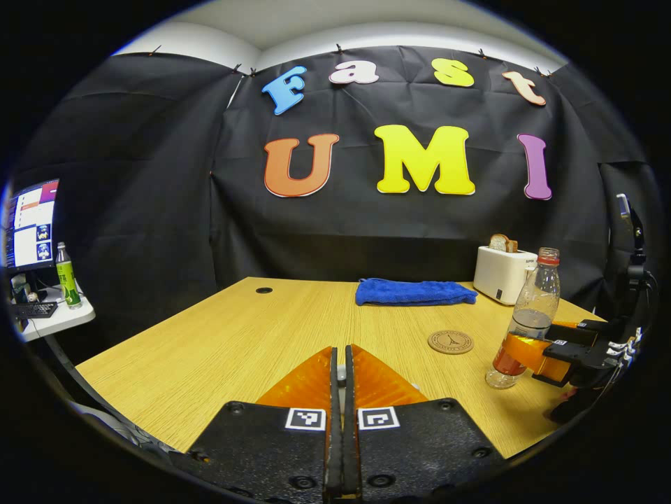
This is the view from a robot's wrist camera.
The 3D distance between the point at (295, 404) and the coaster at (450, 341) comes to 14.5 inches.
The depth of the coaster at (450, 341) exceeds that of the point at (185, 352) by 2.2 inches.
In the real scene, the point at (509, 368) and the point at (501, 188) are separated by 27.1 inches, point to point.
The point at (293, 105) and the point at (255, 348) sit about 40.8 inches from each other.
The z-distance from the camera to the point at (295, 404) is 3.0 inches.
